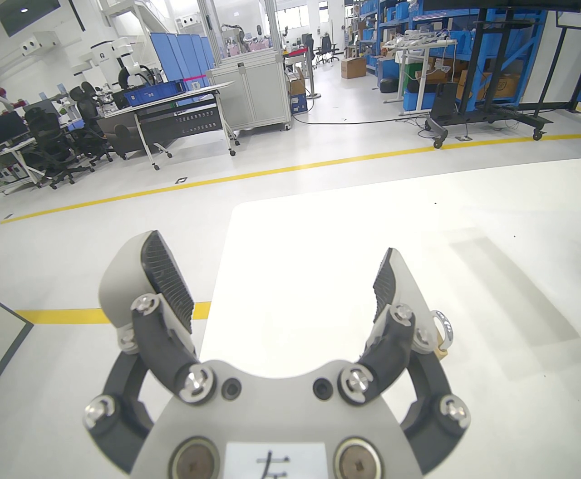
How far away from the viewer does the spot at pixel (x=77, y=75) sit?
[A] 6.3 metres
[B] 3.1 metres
[B] 3.1 metres
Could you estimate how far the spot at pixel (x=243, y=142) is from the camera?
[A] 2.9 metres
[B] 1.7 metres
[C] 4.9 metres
[A] 2.9 metres
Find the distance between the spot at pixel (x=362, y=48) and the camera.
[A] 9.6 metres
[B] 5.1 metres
[B] 5.1 metres
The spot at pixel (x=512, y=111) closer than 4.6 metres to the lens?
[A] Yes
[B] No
[A] Yes
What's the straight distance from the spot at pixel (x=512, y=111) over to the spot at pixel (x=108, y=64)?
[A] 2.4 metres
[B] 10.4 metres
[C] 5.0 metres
[C] 5.0 metres
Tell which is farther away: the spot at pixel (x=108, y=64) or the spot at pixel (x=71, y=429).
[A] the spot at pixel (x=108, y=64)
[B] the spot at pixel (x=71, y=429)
[A] the spot at pixel (x=108, y=64)
